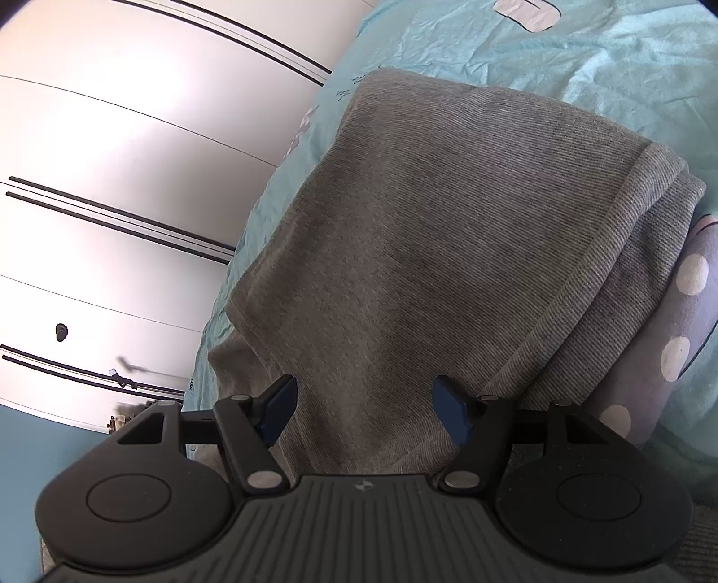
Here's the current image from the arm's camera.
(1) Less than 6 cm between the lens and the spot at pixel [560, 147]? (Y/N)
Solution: N
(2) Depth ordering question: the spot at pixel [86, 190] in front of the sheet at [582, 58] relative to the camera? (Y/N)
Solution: N
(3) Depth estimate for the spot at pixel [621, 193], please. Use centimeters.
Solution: 8.6 cm
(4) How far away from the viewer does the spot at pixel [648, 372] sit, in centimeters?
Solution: 8.5 cm
